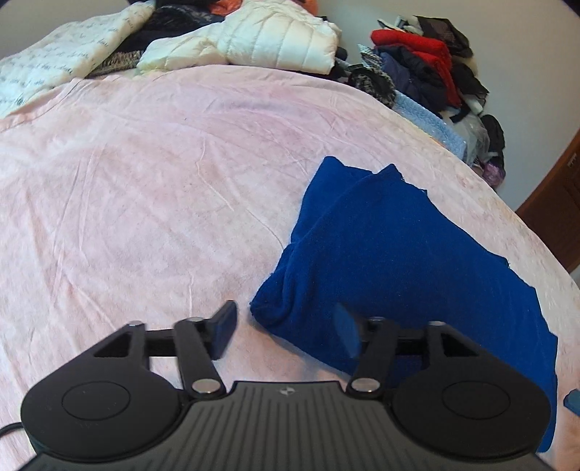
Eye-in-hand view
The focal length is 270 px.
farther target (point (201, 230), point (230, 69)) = Point (230, 69)
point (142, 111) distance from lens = 32cm
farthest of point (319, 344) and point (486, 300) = Point (486, 300)
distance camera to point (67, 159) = 20cm
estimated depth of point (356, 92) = 55cm
